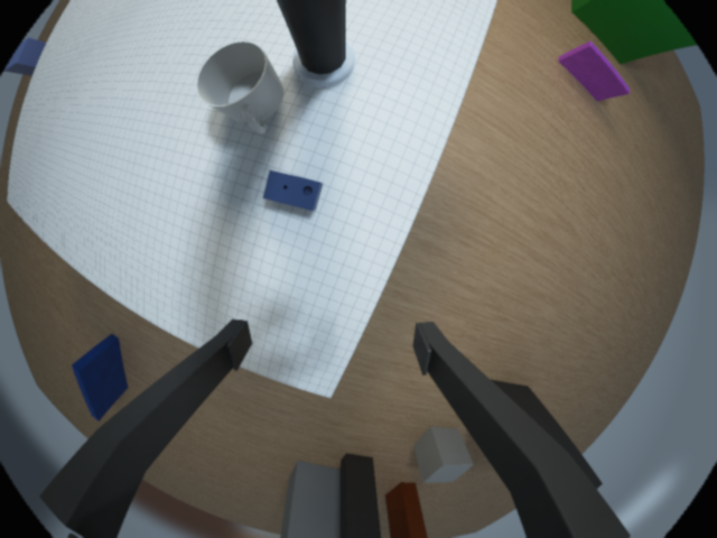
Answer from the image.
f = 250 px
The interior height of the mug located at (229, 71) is 9.0 cm.
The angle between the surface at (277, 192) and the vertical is 89 degrees.
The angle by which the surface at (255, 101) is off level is 89 degrees.
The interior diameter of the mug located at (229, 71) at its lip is 9.0 cm.
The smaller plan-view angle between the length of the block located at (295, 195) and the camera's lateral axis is 16 degrees.
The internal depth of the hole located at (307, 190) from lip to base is 1.2 cm.
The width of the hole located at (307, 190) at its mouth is 1.3 cm.
